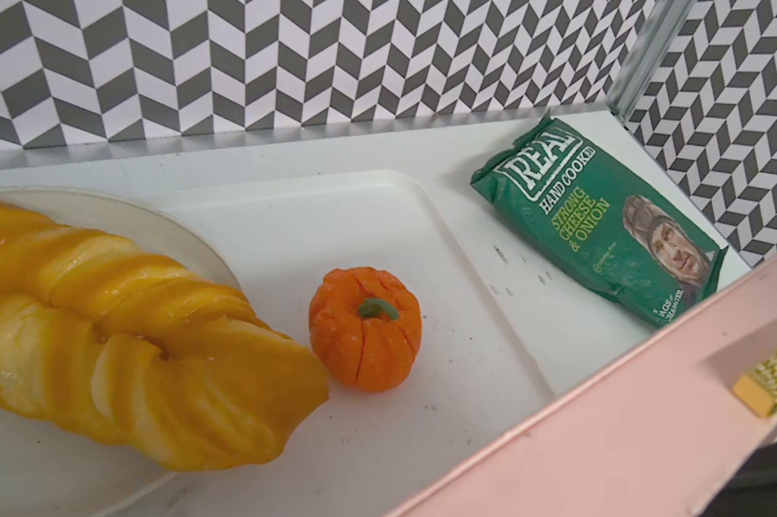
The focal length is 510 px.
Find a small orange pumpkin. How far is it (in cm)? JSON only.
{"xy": [367, 330], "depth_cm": 31.0}
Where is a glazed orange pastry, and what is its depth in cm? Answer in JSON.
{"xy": [60, 327], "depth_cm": 23.7}
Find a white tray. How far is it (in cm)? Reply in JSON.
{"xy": [454, 255], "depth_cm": 44.1}
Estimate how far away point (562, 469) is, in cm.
7.3
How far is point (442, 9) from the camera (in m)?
0.47
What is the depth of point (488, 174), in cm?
47.2
